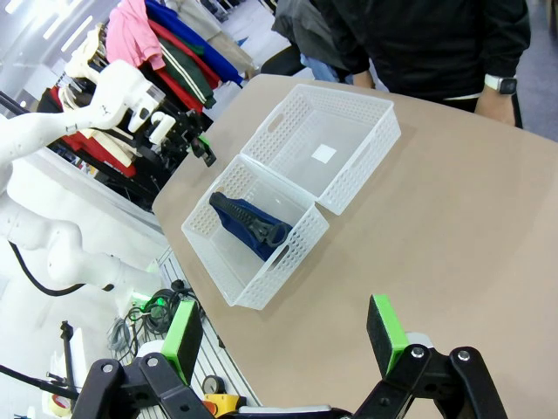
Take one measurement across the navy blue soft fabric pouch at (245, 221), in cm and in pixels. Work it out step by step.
Actual span: about 7.4 cm
Edge pixels: (237, 237), (254, 206)
Span in pixels = sqrt((254 - 237)^2 + (237 - 206)^2) = 35 px
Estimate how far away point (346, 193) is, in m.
0.517
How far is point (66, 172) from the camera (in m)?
1.800
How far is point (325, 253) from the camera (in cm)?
51.7
